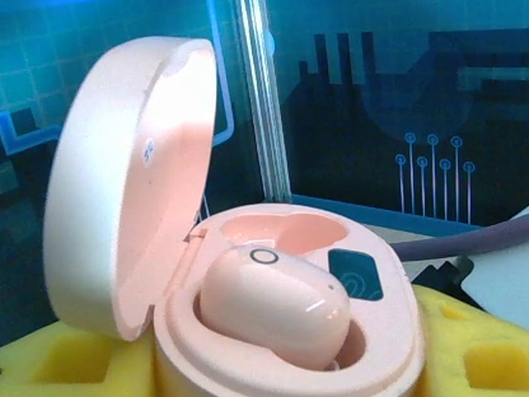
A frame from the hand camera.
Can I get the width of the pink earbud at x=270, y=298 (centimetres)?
1.3 cm.
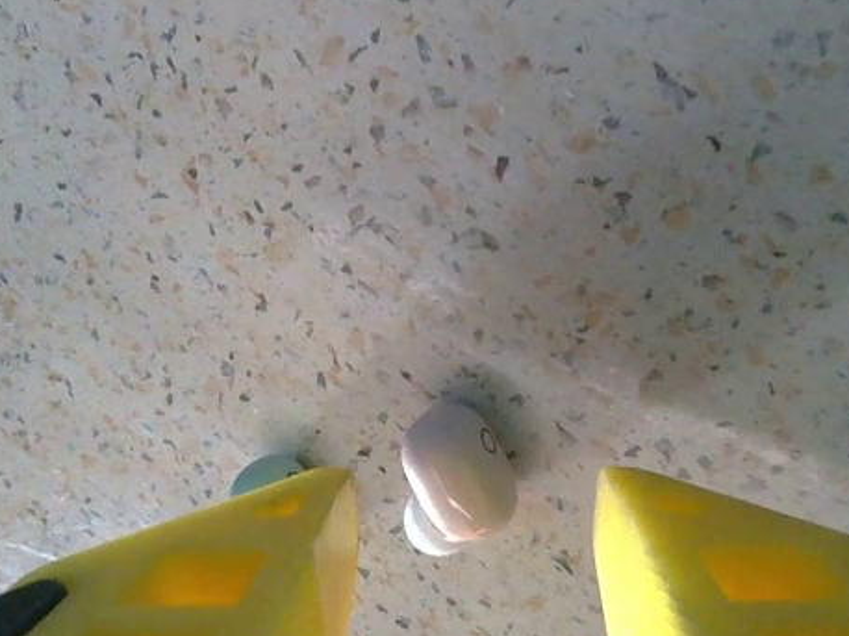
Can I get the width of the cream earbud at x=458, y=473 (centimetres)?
1.7 cm.
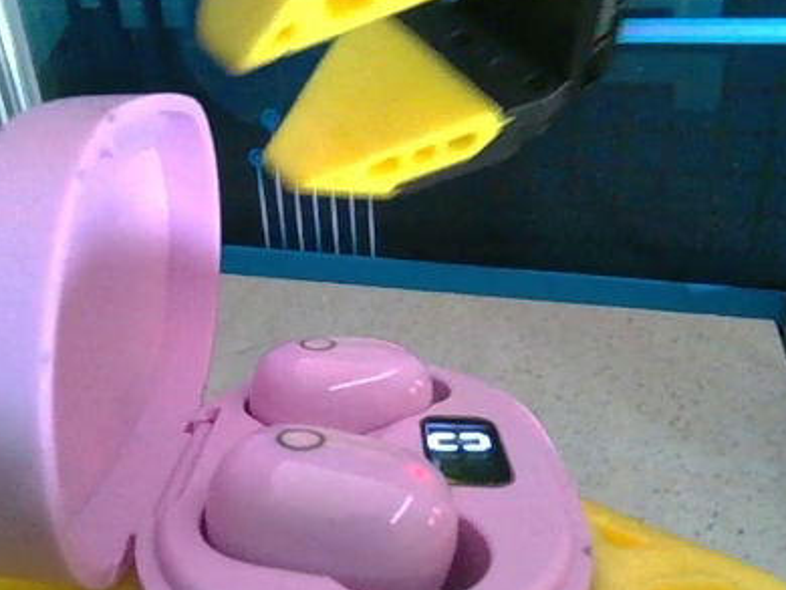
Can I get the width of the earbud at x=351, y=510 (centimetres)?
1.1 cm.
